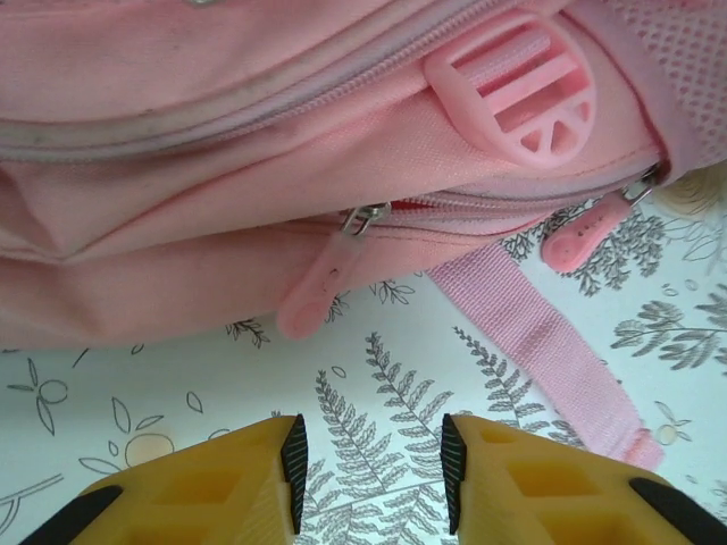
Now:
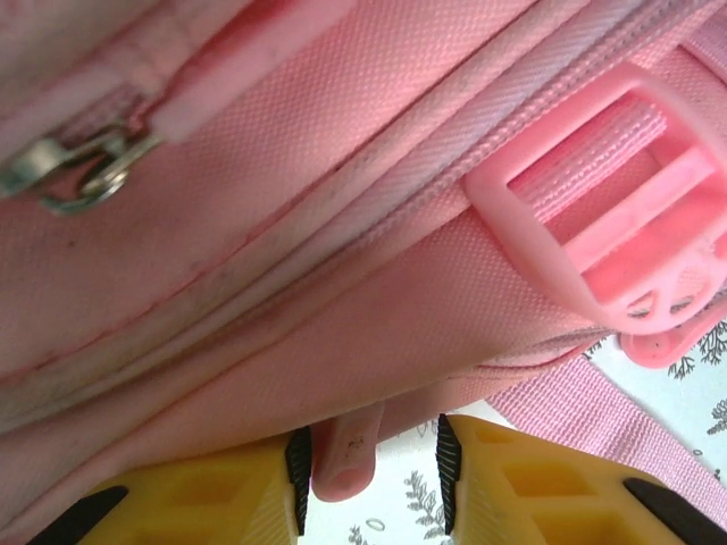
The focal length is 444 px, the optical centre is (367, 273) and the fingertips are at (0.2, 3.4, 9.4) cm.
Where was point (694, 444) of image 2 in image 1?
[600, 354]
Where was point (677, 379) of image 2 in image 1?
[587, 297]
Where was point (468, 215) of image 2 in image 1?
[424, 96]
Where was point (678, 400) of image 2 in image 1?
[587, 314]
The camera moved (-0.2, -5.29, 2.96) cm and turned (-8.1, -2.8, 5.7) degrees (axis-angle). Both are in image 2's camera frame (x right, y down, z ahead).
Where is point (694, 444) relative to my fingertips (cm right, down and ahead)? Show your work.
Same point in image 1: (600, 354)
Lens distortion: small
Corrected for the turn = (600, 354) rotated by (8.1, 2.8, -5.7) degrees = (629, 267)
Shift in y = 267 - 444 = -177 px
Pixels from centre = 267 - 273 = -6 px
Depth = (focal length × move down - pixels from centre × move ahead) / shift = (444 × (-5.29) - (-6) × 2.96) / (-177) = (-2348.76 - (-17.76)) / (-177) = -2331 / (-177) = 13.2 cm
Right of the camera ≈ 9.9 cm
Down from the camera ≈ 5.2 cm
Offset = (right, down, depth) - fingertips = (9.9, 5.2, 13.2) - (0.2, 3.4, 9.4) = (9.7, 1.8, 3.8) cm
Between the fingers? no
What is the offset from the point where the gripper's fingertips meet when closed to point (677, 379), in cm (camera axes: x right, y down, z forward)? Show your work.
Same point in image 1: (587, 297)
Lens distortion: small
Corrected for the turn = (587, 297) rotated by (8.1, 2.8, -5.7) degrees = (614, 210)
Shift in y = 210 - 379 = -169 px
Pixels from centre = 210 - 273 = -63 px
Depth = (focal length × move down - pixels from centre × move ahead) / shift = (444 × (-5.29) - (-63) × 2.96) / (-169) = (-2348.76 - (-186.48)) / (-169) = -2162.28 / (-169) = 12.8 cm
Right of the camera ≈ 9.1 cm
Down from the camera ≈ 3.1 cm
Offset = (right, down, depth) - fingertips = (9.1, 3.1, 12.8) - (0.2, 3.4, 9.4) = (8.9, -0.3, 3.4) cm
Between the fingers? no
